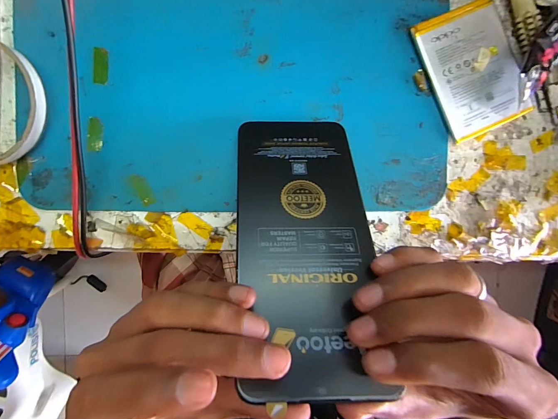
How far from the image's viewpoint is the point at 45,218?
0.639 ft

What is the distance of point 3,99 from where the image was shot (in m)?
0.19

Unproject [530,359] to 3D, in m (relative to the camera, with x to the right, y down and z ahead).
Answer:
(0.108, 0.065, 0.140)

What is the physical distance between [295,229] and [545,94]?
0.695ft

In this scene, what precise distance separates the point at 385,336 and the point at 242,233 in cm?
8.0

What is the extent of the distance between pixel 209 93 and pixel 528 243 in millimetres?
257

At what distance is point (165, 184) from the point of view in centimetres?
20.2

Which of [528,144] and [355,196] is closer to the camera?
[355,196]

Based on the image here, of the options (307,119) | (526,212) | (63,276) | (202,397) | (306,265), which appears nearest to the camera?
(202,397)

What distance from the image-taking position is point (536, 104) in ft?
0.75

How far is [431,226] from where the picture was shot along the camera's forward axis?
0.23 metres

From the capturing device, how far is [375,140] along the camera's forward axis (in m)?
0.22

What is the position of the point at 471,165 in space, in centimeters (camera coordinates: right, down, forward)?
(13.8, -3.2, 22.8)

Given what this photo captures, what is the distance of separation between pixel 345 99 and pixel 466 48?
9.0 cm

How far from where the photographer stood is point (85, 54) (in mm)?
189

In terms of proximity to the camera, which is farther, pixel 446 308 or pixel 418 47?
pixel 418 47

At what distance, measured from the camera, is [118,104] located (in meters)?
0.20

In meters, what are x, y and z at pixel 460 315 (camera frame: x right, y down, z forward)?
(0.070, 0.041, 0.122)

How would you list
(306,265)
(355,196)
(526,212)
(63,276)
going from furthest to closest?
(63,276), (526,212), (355,196), (306,265)

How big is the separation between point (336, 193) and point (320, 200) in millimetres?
12

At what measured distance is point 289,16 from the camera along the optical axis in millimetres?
204

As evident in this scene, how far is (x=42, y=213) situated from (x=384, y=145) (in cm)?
24.5

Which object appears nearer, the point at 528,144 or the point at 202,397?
the point at 202,397
